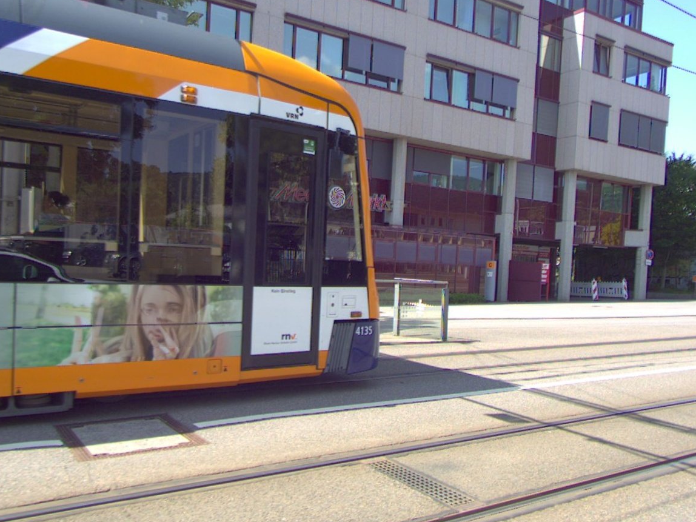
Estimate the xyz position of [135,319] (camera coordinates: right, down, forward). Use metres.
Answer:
(-1.73, 0.45, 4.67)

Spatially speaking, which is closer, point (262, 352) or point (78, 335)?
point (78, 335)

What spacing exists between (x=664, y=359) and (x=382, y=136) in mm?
5978

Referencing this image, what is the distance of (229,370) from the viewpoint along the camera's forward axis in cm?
518

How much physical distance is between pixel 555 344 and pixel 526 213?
25001 millimetres

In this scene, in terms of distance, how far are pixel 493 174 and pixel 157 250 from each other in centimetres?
3047

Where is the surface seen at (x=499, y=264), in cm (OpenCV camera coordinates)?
(775, 19, 3245)

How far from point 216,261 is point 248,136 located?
4.96 feet

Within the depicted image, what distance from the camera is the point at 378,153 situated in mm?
6346

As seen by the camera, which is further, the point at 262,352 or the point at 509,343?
the point at 509,343

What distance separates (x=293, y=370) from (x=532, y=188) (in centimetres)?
3137

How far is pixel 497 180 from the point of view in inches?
1316

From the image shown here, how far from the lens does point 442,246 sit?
28.1m

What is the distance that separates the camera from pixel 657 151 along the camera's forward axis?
1566 inches

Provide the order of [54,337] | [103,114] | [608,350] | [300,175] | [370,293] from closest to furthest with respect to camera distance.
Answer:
[54,337] → [103,114] → [370,293] → [300,175] → [608,350]

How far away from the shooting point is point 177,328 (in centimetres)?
488

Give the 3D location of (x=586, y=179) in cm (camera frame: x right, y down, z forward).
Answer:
(1407, -469, 3808)

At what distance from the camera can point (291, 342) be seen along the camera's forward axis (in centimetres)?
564

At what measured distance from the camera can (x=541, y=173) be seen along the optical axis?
35219 millimetres

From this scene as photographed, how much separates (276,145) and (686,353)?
8.11 metres

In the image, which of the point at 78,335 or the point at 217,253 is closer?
the point at 78,335

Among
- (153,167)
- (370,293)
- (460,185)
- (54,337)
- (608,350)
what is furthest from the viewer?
(460,185)

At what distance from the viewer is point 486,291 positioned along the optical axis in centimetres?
2918
